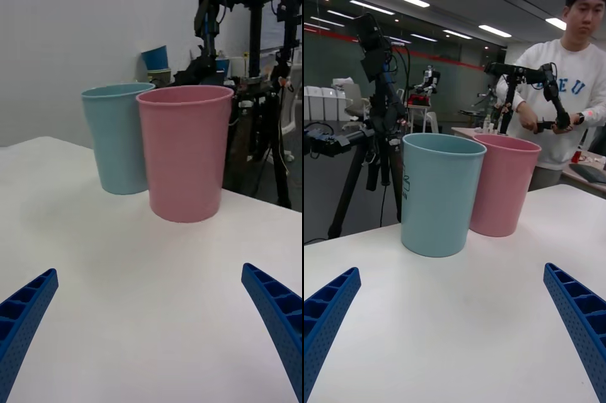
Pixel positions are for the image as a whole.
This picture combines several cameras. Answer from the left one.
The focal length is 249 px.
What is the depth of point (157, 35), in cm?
200.7
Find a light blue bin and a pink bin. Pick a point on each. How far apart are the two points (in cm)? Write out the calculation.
Light blue bin: at (119, 145), depth ≈ 51.9 cm
Pink bin: at (184, 157), depth ≈ 40.3 cm
Offset across the image ≈ 12.8 cm
Depth offset = 51.9 - 40.3 = 11.6 cm
Distance = √(offset across the image² + depth offset²) = √(12.8² + 11.6²) = 17.3 cm
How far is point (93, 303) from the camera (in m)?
0.343
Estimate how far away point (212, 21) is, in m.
0.645
